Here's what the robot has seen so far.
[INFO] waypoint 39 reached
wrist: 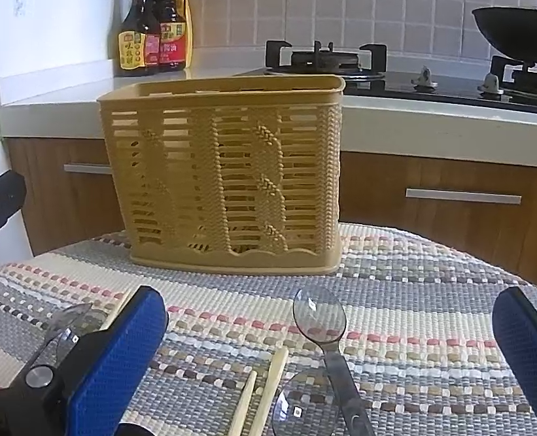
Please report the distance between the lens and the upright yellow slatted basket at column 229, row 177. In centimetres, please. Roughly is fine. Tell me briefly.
29 cm.
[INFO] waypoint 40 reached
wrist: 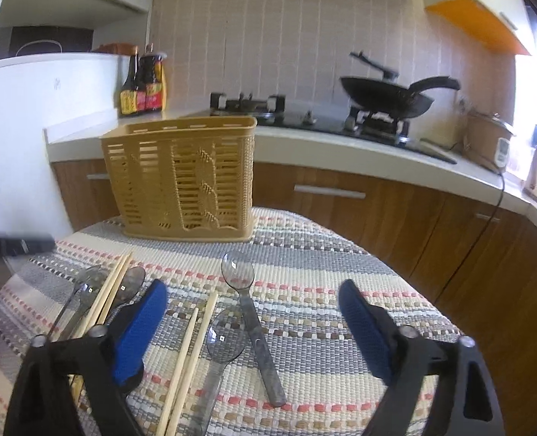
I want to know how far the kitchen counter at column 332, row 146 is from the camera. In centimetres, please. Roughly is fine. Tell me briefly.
Maybe 38 cm.
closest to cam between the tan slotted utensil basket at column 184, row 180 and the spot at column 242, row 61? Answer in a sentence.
The tan slotted utensil basket at column 184, row 180 is closest.
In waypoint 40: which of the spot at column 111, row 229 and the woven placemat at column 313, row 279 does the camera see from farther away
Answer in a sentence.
My answer is the spot at column 111, row 229.
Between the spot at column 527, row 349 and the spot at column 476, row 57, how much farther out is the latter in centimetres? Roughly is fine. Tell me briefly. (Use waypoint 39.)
Around 76 cm deeper.
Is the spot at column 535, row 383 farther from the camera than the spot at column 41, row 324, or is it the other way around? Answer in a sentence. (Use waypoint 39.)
It would be the spot at column 41, row 324.
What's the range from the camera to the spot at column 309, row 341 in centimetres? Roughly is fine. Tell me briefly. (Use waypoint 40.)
Roughly 18 cm from the viewpoint.
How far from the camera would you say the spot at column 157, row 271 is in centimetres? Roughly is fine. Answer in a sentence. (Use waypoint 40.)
The camera is 24 cm from the spot at column 157, row 271.
